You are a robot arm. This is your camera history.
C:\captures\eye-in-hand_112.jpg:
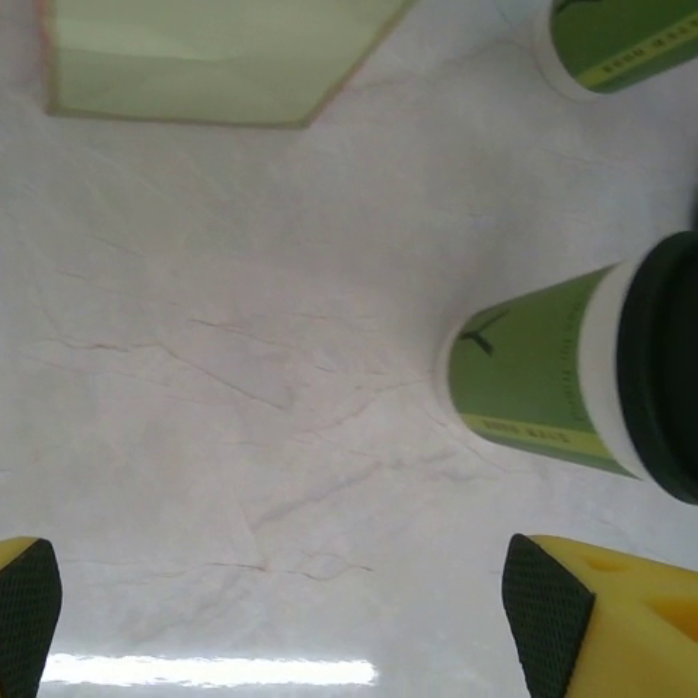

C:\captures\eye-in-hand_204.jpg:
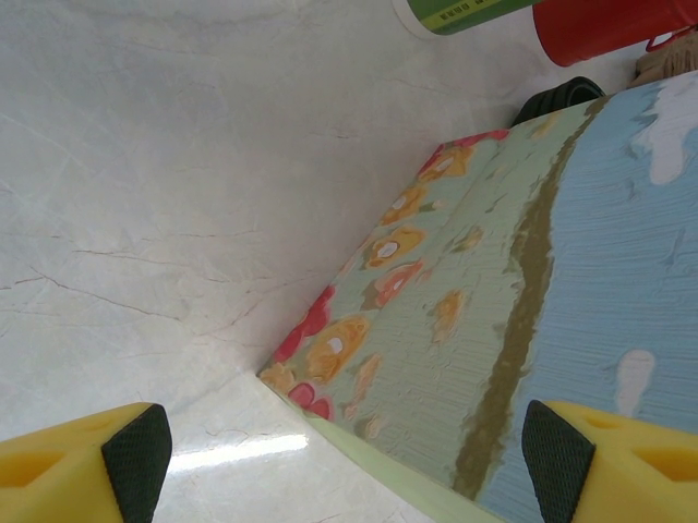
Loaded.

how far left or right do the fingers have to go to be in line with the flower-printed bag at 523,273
68 millimeters right
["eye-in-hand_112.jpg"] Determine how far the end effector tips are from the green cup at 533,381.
Approx. 148 millimeters
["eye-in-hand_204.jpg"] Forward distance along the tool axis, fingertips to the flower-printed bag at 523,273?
Approx. 74 millimeters
